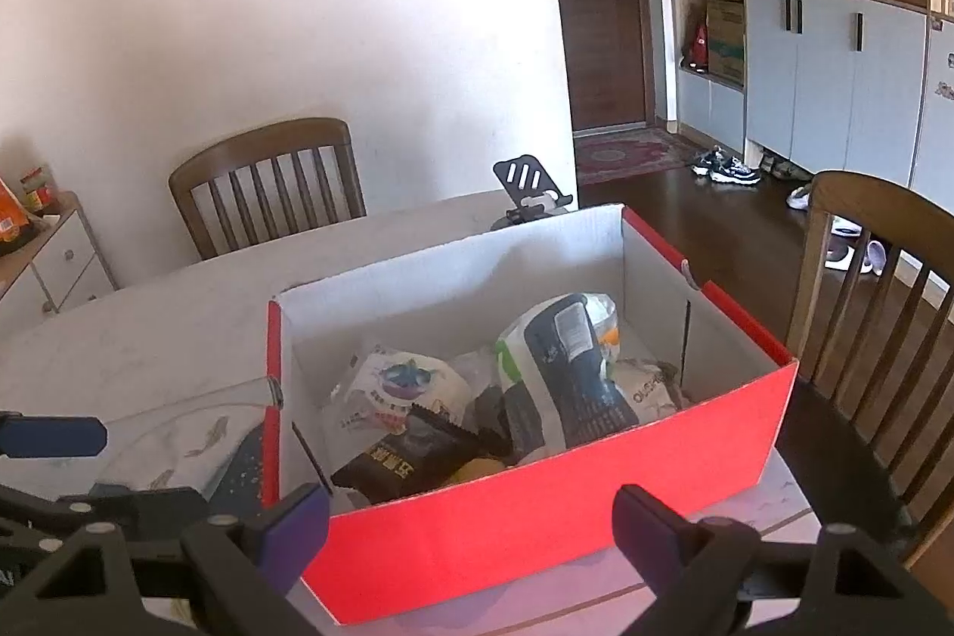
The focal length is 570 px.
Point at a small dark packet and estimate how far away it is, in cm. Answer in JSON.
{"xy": [411, 460], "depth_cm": 29.1}
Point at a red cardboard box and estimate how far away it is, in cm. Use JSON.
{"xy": [399, 556], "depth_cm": 26.4}
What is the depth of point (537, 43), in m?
1.21
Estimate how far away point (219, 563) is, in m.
0.07
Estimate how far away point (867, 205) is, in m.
0.60
